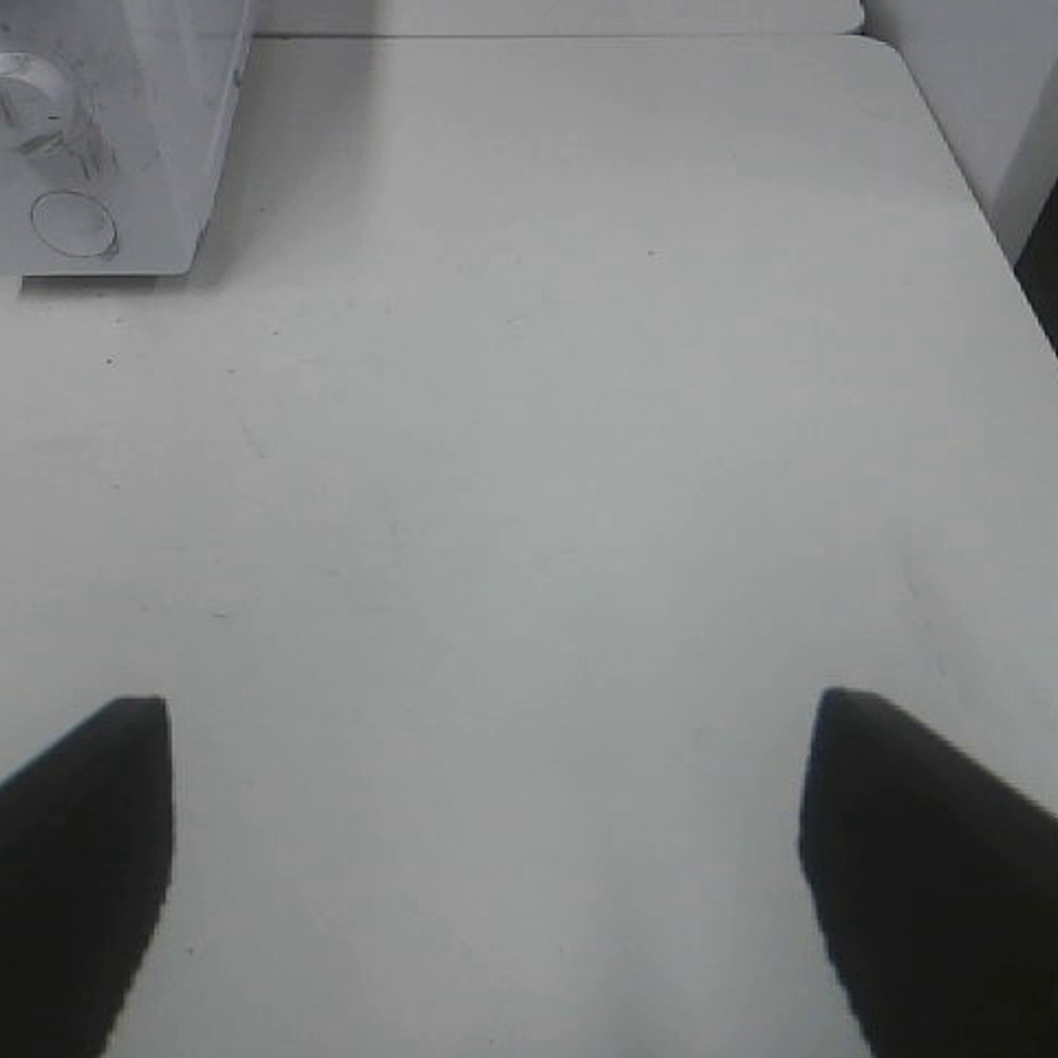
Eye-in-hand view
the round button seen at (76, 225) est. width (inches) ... 1.3
